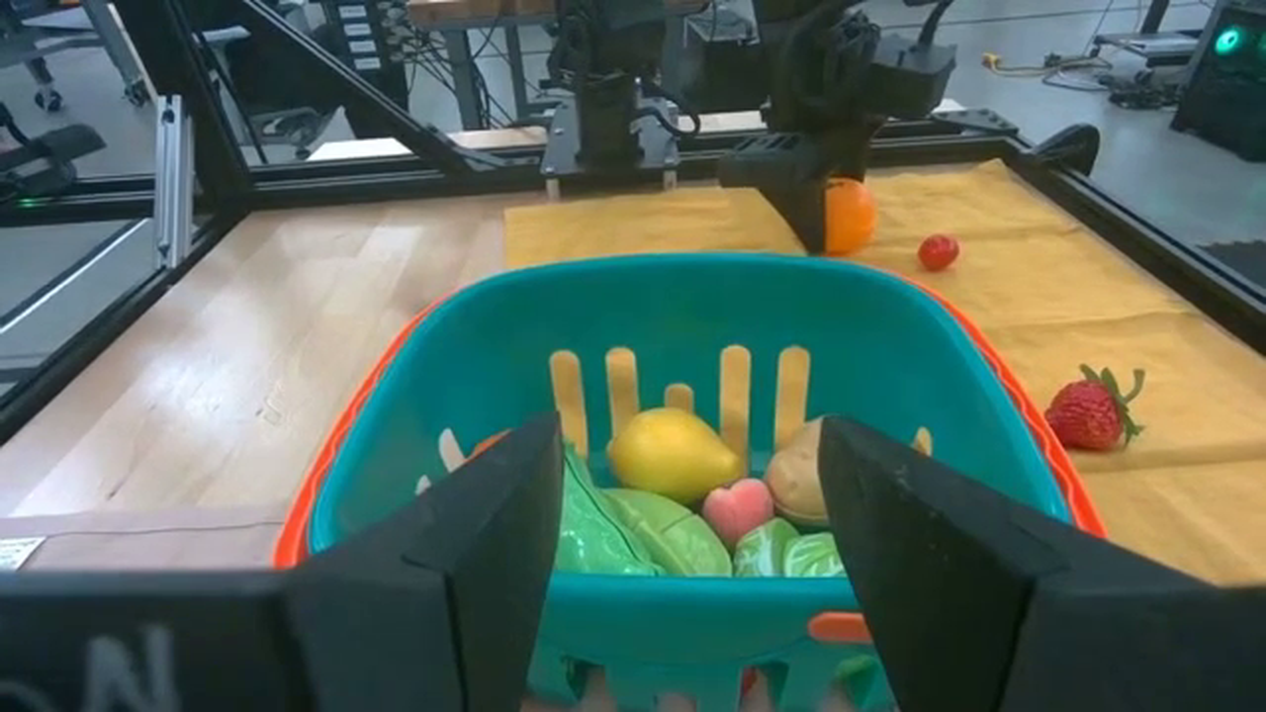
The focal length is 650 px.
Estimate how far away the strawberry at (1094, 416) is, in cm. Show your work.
Physical size ≈ 3.6 cm
Edge pixels: (1091, 449), (1098, 375)
Apparent size = √((1098 - 1091)² + (449 - 375)²) = 74 px
Depth = focal length · physical size / apparent size = 650 · 3.6 / 74 = 31.6 cm
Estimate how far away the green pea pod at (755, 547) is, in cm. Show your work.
Physical size ≈ 1.8 cm
Edge pixels: (736, 547), (786, 547)
Apparent size = 786 - 736 = 50 px
Depth = focal length · physical size / apparent size = 650 · 1.8 / 50 = 23.4 cm
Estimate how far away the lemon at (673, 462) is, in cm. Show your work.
Physical size ≈ 4.5 cm
Edge pixels: (631, 420), (705, 494)
Apparent size = √((705 - 631)² + (494 - 420)²) = 105 px
Depth = focal length · physical size / apparent size = 650 · 4.5 / 105 = 27.9 cm
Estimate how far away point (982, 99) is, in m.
3.05
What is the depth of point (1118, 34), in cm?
329.4
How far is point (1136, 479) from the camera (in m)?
0.29
